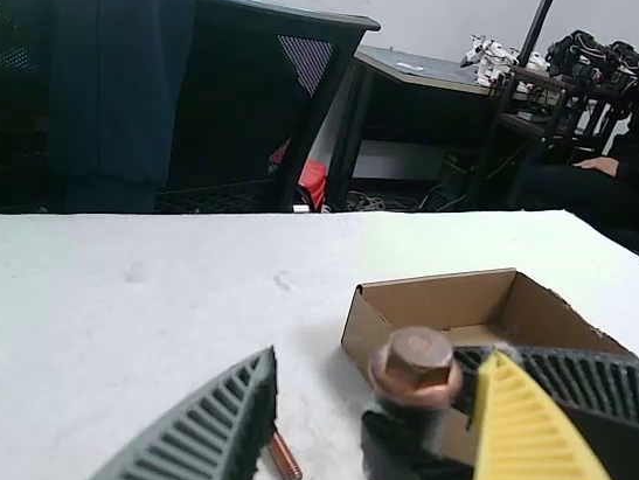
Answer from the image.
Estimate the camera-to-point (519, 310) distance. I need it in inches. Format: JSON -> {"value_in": 15.6}
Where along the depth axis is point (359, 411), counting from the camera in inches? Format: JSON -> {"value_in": 11.6}
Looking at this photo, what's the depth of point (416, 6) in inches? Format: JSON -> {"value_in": 89.3}
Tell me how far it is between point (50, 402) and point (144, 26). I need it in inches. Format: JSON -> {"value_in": 11.8}
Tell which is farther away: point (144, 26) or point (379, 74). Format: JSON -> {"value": "point (379, 74)"}
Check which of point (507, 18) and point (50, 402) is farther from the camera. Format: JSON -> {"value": "point (507, 18)"}
